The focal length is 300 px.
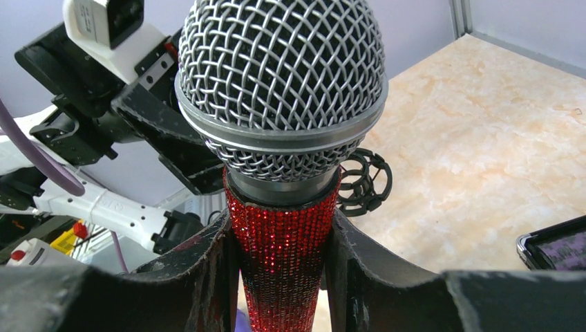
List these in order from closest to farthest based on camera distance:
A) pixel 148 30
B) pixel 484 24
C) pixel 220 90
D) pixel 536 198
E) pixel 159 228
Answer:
pixel 220 90, pixel 148 30, pixel 536 198, pixel 159 228, pixel 484 24

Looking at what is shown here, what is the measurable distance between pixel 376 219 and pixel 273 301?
415mm

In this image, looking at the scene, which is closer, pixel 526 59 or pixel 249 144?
pixel 249 144

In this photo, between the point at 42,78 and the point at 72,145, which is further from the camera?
the point at 72,145

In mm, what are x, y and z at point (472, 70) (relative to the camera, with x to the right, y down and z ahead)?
(379, -205, 626)

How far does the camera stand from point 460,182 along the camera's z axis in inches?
18.85

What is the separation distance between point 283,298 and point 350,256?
0.174 ft

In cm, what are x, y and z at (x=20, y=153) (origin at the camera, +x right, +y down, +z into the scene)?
(-34.8, -1.8, 37.6)

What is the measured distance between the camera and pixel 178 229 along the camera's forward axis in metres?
0.523

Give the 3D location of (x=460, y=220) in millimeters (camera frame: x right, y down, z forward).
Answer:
(249, 77, 441)

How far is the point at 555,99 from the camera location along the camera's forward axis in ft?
1.614

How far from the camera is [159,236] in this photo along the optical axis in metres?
0.506

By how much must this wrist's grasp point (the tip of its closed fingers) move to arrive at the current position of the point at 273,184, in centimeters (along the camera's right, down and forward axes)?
(-0.1, -1.6, -6.7)

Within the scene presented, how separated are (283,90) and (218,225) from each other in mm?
65

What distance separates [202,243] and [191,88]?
1.88 inches

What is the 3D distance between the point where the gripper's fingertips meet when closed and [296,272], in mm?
42

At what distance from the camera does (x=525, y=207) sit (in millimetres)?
409

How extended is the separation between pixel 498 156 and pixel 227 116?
1.754 ft

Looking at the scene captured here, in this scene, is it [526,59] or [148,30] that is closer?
[148,30]

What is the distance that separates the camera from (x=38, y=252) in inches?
28.09

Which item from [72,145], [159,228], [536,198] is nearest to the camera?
[72,145]

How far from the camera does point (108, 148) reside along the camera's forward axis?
0.308m

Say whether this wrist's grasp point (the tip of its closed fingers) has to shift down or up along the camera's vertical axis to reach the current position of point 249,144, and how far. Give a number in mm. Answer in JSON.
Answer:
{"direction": "up", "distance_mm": 26}

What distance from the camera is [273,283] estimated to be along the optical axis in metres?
0.116

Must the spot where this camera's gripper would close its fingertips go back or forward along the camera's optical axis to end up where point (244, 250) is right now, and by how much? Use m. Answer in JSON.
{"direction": "back", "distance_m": 0.042}

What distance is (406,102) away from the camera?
0.661 metres
